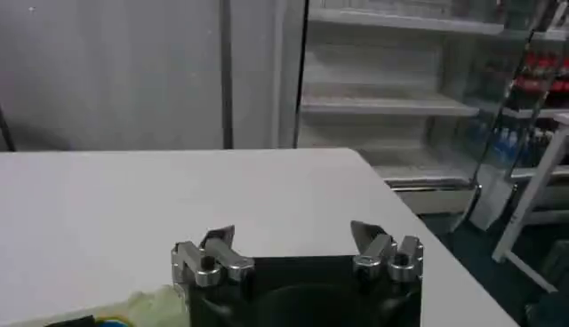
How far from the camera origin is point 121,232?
1.299 feet

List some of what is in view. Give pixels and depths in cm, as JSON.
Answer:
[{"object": "shirt", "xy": [146, 307], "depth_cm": 30.0}]

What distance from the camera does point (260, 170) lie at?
0.579 m

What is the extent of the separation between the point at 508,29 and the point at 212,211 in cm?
153.9

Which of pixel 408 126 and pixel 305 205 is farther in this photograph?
pixel 408 126

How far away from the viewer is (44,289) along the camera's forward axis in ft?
1.017

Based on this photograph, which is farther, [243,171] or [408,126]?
[408,126]

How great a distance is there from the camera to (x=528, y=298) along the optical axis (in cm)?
123.0

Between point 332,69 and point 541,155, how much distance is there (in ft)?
4.060

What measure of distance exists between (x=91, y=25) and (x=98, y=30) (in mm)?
37

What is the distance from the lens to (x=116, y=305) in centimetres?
30.0

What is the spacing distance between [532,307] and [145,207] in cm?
147.4

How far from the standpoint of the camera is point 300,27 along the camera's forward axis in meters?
1.067

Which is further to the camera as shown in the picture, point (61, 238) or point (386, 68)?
point (386, 68)

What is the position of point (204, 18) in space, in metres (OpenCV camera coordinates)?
(-0.463, -0.829, 1.609)

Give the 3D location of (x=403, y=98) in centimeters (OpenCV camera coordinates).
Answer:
(57.1, -35.1, 145.5)

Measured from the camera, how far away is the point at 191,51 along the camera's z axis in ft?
5.464

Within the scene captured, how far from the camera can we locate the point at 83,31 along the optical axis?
5.030 feet
